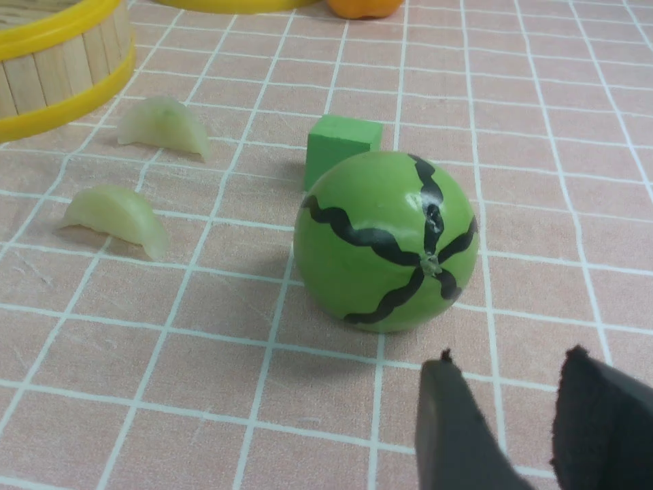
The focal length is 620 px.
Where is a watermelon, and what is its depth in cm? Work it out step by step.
Pixel: (387, 237)
Edges: (294, 241), (478, 241)
Span in pixels = 478 - 294 = 184 px
Physical span ≈ 7.6 cm
Distance from the camera = focal length × physical span / span in pixels = 620 × 7.6 / 184 = 25.6 cm
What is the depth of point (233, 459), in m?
0.237
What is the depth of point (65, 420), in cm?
24.9
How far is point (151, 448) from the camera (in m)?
0.240
